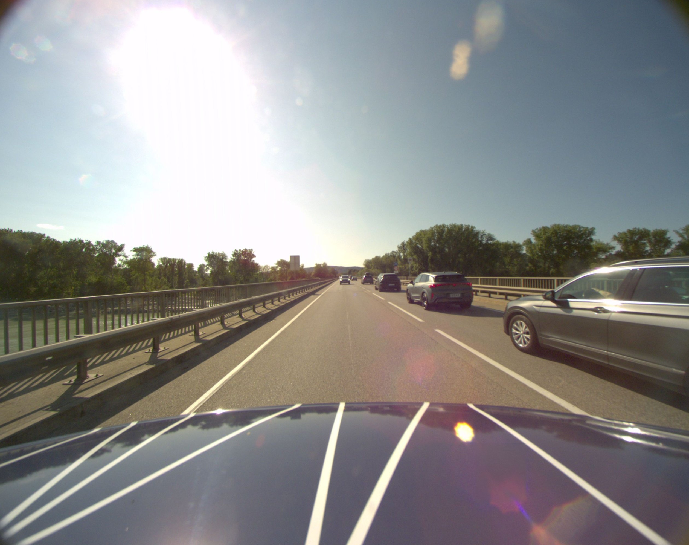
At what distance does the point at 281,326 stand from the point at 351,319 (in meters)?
2.61

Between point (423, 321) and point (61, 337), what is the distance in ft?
28.6

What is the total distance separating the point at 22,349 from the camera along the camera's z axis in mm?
3568

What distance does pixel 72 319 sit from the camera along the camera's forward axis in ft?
14.1

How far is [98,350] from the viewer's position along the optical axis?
10.7 feet

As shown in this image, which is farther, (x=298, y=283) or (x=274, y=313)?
(x=298, y=283)

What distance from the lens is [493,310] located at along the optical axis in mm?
10605

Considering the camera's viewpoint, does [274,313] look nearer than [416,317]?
No

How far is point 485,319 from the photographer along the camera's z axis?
8655mm

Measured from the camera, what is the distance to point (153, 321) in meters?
6.12

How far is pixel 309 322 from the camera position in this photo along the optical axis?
9.08 metres

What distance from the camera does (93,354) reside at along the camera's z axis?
318 centimetres

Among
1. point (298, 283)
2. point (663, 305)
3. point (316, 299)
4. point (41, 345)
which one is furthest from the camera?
point (298, 283)

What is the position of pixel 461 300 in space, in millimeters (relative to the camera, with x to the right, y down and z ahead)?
(4355, 1046, 9222)

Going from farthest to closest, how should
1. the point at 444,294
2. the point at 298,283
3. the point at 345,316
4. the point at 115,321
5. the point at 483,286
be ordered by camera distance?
1. the point at 298,283
2. the point at 483,286
3. the point at 345,316
4. the point at 444,294
5. the point at 115,321

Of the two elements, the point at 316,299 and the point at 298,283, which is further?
the point at 298,283

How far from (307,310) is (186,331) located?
7.17 metres

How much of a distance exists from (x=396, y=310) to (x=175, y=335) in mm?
8853

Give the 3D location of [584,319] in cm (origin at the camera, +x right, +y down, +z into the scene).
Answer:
(327, 64, 339)

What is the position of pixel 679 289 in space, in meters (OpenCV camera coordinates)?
(3.32, 0.17, 2.48)

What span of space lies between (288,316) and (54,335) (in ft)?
22.9

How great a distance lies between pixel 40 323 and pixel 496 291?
569 inches

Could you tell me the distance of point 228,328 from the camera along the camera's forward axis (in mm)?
7533
